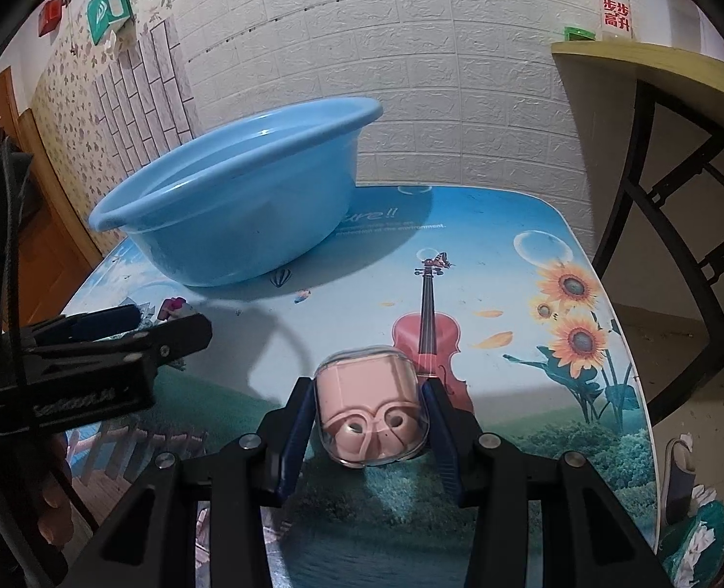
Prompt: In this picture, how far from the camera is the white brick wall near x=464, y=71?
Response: It's 0.436 m away.

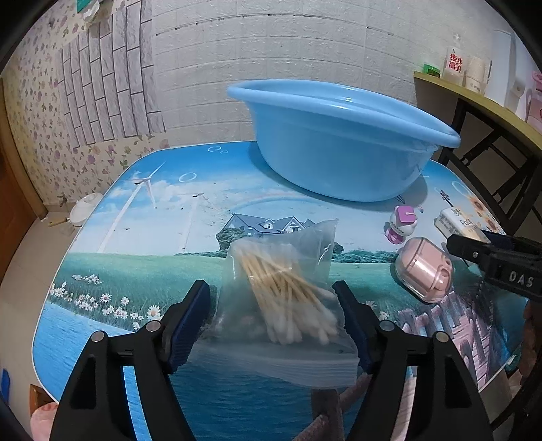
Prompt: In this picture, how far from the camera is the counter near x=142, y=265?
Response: It's 0.135 m away.

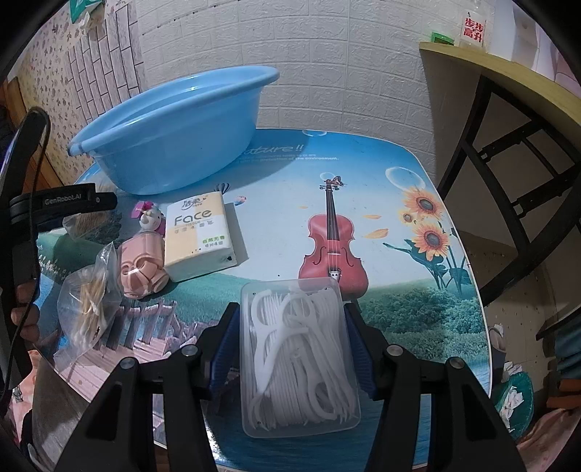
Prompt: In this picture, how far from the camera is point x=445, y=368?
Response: It's 0.059 m away.

